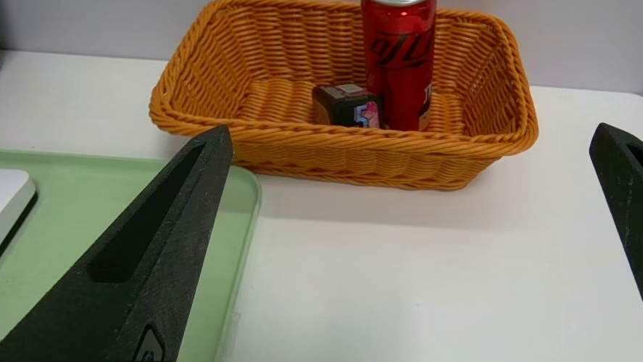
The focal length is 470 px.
The direct distance between the surface at (627, 199) and the surface at (90, 7) works out to 0.548 m.
The surface at (608, 48) has a depth from the camera of 0.465 m.
The camera sees the surface at (1, 104) at a depth of 0.507 m.
The estimated depth of the surface at (627, 199) from the camera is 0.102 m.
The surface at (636, 176) lies at roughly 0.097 m from the camera.
The range offset of the surface at (118, 172) beyond the surface at (183, 256) is 0.338 m.
The distance from the camera to the surface at (90, 7) is 0.513 m.
The direct distance between the surface at (608, 48) and the surface at (183, 256) works out to 0.520 m.
